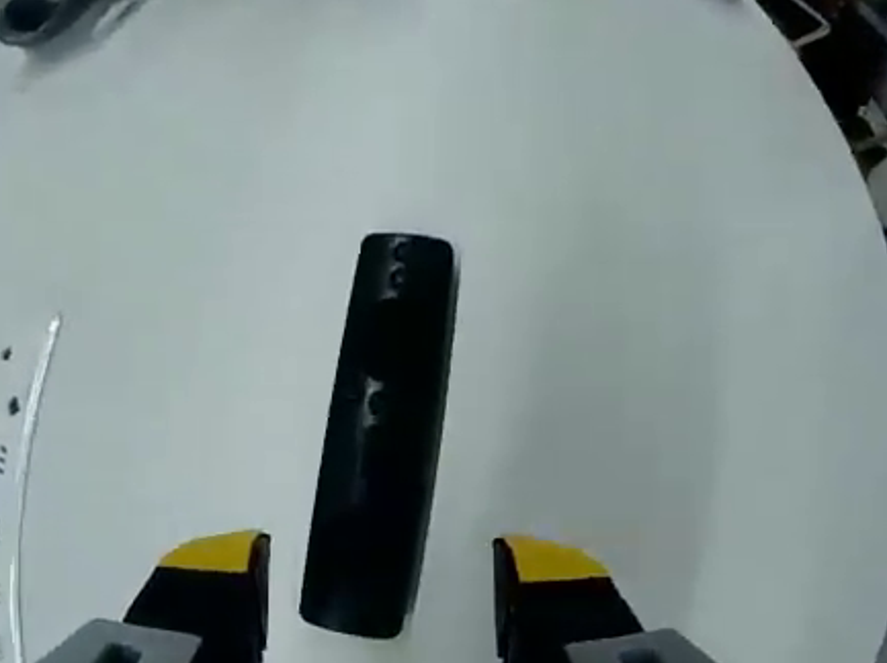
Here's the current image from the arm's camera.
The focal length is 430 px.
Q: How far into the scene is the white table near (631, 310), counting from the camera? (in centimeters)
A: 16.0
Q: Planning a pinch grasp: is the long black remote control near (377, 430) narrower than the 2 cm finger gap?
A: No.
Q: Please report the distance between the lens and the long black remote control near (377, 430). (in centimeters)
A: 14.2
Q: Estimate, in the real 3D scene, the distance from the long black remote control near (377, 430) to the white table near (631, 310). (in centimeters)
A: 11.5
